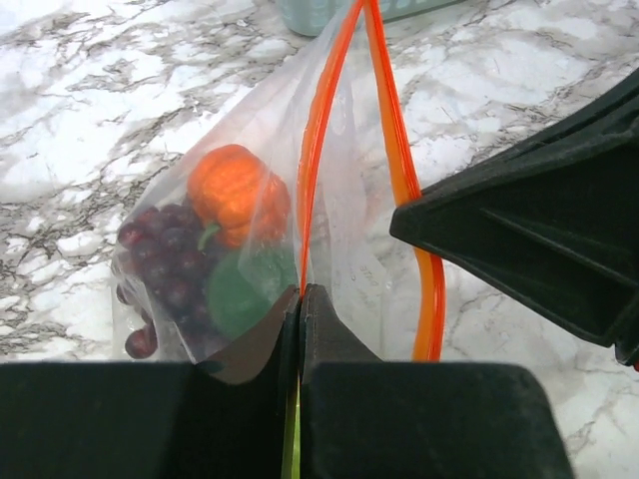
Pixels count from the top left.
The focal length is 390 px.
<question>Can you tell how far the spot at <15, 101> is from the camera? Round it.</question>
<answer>39 centimetres</answer>
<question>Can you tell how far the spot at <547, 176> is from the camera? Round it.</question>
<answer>11 centimetres</answer>
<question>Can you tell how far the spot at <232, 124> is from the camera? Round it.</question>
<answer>37 centimetres</answer>
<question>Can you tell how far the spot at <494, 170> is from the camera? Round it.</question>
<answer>13 centimetres</answer>
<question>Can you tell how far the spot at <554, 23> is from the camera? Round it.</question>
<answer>42 centimetres</answer>
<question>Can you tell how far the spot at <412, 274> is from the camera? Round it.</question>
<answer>33 centimetres</answer>
